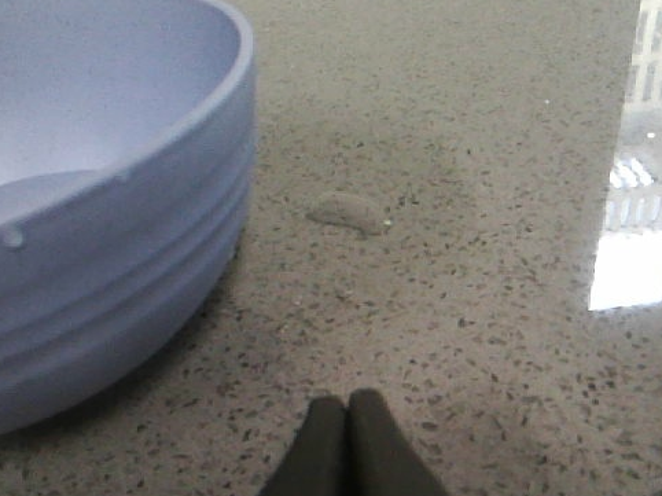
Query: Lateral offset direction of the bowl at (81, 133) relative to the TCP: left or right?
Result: left
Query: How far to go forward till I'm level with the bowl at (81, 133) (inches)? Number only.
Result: 5.3
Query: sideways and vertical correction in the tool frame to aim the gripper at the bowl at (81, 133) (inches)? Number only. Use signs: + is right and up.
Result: (-3.6, 1.2)
